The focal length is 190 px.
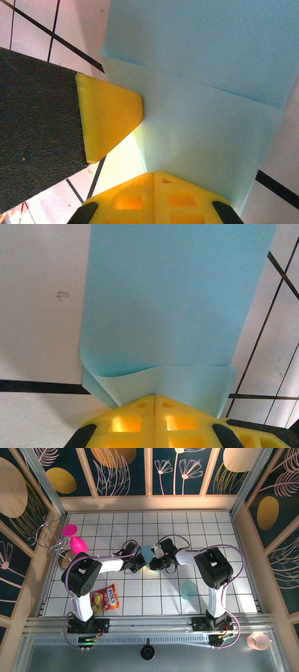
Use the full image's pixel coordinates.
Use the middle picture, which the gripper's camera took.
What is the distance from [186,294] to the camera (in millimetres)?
87

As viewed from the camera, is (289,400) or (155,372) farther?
(289,400)

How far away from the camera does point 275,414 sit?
22.7 cm

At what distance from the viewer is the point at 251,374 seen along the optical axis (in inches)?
6.04

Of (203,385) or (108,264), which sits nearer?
(108,264)

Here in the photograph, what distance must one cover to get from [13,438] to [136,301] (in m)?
0.06

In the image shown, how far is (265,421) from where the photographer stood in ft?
0.70

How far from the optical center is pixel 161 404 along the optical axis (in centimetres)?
8.0

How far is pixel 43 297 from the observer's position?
5.5cm

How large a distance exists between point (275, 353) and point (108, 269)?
0.18 meters

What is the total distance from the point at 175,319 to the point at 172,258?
0.03 meters

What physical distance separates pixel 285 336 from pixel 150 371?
157 mm

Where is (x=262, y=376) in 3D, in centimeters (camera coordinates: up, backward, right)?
(-3.7, -16.9, 10.5)

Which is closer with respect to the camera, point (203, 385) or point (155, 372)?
point (155, 372)

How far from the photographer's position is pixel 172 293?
0.08m

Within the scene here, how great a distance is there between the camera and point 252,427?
0.369 ft

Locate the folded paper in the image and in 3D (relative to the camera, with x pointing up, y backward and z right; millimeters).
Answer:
(173,308), at (13, -85, 11)

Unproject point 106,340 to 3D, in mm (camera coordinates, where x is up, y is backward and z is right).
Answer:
(-1, -70, -16)
